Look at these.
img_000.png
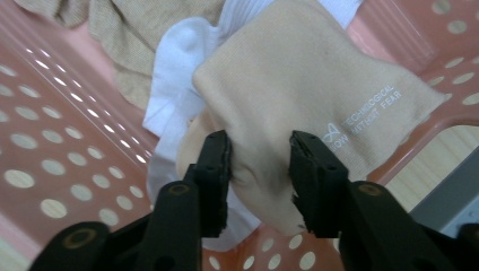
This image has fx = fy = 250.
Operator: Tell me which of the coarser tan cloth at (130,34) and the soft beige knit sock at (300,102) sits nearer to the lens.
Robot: soft beige knit sock
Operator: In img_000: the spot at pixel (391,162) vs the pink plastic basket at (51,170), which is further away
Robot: spot at pixel (391,162)
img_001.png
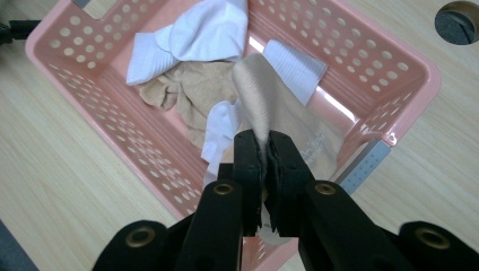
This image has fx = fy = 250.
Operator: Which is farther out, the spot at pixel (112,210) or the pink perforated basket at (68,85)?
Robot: spot at pixel (112,210)
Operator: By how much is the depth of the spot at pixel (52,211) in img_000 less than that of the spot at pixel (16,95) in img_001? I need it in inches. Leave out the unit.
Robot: 9.2
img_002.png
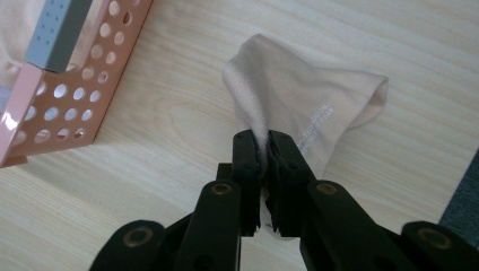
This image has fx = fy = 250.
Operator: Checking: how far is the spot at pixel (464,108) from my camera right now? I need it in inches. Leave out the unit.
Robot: 6.6
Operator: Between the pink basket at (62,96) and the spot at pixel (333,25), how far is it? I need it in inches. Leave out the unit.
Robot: 7.3
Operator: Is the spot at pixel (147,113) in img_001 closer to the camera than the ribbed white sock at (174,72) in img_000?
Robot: nope
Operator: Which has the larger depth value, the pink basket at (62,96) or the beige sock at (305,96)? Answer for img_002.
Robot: beige sock
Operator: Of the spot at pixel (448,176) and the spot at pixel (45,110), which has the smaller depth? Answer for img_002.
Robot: spot at pixel (45,110)
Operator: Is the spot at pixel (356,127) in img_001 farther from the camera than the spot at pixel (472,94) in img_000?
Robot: yep
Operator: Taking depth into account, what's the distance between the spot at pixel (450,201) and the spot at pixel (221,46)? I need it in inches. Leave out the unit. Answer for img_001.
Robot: 10.8
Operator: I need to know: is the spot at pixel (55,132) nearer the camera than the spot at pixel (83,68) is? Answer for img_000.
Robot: yep
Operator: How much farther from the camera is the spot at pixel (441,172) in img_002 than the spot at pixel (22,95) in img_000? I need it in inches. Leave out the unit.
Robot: 2.1
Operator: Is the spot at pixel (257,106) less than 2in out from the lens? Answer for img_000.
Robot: nope
